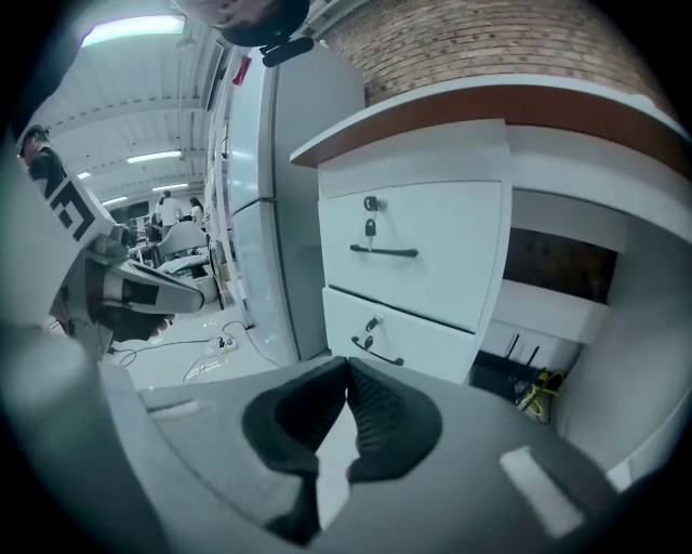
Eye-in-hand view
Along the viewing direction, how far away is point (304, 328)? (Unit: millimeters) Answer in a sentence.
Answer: From the viewpoint of this photo, point (304, 328) is 623 millimeters away.
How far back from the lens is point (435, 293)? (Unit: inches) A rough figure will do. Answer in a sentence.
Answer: The depth of point (435, 293) is 8 inches.
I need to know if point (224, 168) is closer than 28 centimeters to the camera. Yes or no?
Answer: No.
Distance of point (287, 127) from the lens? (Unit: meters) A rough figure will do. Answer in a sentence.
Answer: The depth of point (287, 127) is 0.40 meters.
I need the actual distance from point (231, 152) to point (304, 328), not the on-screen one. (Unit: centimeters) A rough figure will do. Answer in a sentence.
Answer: Between point (231, 152) and point (304, 328), the distance is 85 centimeters.
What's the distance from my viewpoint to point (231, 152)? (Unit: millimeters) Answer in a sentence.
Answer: From where the picture was taken, point (231, 152) is about 549 millimeters away.
